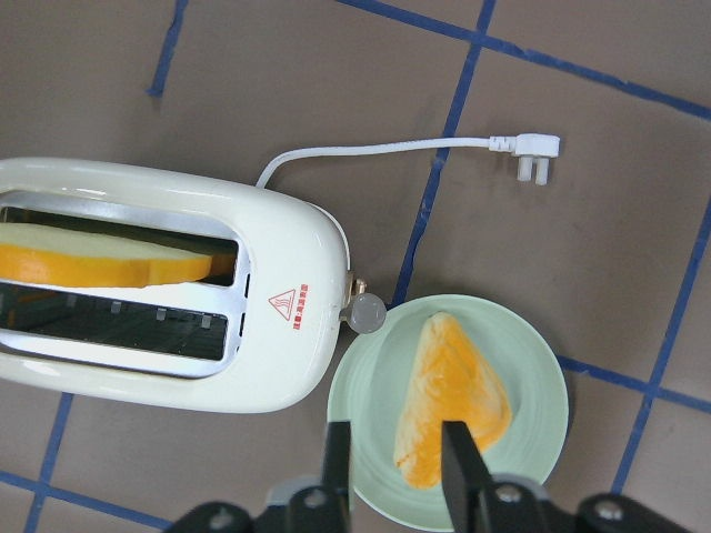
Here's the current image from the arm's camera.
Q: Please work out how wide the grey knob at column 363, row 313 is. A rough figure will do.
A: About 24 mm
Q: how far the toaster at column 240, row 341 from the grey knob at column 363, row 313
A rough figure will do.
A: About 72 mm
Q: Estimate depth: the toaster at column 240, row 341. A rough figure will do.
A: About 284 mm
